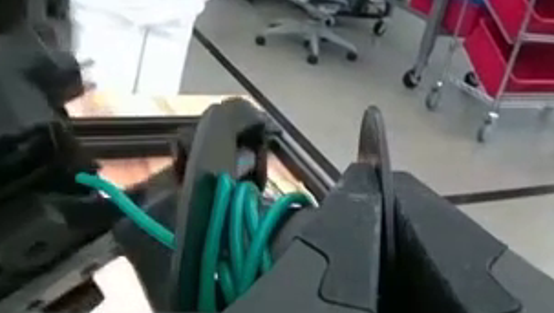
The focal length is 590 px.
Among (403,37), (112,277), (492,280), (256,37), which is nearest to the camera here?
(492,280)

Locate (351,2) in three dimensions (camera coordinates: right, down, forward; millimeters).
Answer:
(509, -1038, 3889)

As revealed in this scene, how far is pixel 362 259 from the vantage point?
71mm

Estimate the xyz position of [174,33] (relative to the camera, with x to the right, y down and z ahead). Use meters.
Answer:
(-0.351, -0.428, 2.055)

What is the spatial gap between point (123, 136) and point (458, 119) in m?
2.823

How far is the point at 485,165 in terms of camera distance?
2.797 metres

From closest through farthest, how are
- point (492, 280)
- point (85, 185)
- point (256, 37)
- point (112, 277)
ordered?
1. point (492, 280)
2. point (85, 185)
3. point (112, 277)
4. point (256, 37)

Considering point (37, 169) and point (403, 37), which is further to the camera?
point (403, 37)

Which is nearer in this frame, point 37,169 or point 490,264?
point 490,264

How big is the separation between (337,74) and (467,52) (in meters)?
0.781

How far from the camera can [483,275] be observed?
6.7cm

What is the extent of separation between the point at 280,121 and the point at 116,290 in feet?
7.586

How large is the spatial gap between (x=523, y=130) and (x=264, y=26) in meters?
1.902

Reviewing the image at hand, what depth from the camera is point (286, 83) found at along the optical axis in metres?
3.259

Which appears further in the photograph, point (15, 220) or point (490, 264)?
point (15, 220)

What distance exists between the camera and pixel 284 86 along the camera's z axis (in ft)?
10.509

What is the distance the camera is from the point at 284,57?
3.643 meters

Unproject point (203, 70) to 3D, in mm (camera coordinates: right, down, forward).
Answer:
(-384, -463, 3170)

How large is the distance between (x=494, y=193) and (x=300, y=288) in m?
2.673

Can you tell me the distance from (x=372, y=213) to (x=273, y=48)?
376.3cm

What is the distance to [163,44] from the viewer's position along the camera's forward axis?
2057 millimetres

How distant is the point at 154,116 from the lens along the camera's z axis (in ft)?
2.674

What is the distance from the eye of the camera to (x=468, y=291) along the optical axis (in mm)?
64
